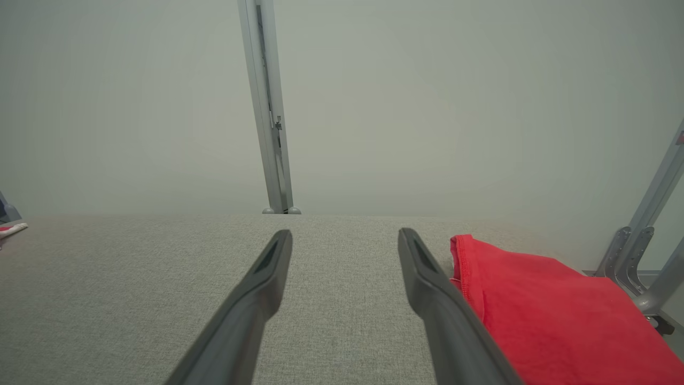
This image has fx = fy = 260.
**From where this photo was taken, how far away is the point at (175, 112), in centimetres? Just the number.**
69.3

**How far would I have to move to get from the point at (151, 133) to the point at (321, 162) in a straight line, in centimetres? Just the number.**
48.0

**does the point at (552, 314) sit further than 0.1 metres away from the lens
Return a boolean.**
True

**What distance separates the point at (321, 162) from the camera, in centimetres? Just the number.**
73.0

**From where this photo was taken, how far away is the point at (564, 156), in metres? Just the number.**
0.646

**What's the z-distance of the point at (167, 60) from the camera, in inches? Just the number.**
25.1

